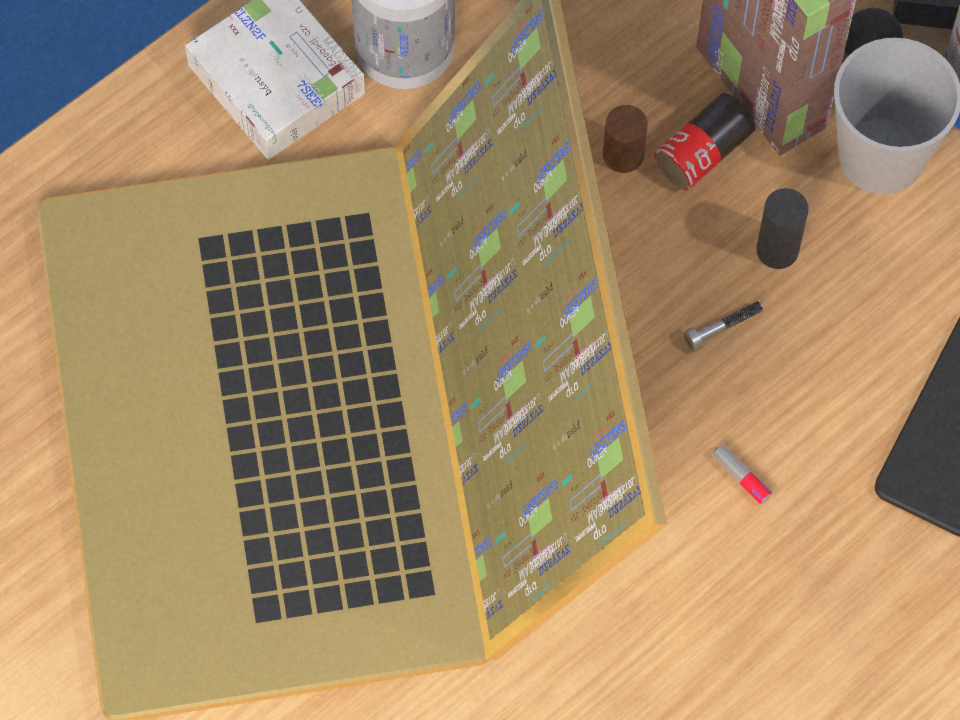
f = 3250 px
Query: Can you tell how far the battery seen at (704, 141) is from the camera?
Result: 2.09 m
Query: What's the depth to the cylinder seen at (625, 138)?
Result: 2.08 m
Query: Estimate the camera's range to the laptop seen at (351, 399).
Result: 2.04 m
Query: Give the depth of the point at (872, 615) relative to the camera.
Result: 2.00 m
Query: Depth estimate for the point at (54, 365), please.
Result: 2.07 m
Query: How far is the laptop seen at (351, 399) from the point at (934, 397)?
Result: 0.37 m
Query: Estimate the distance that separates the point at (872, 615) and the battery seen at (704, 141).
Result: 0.33 m
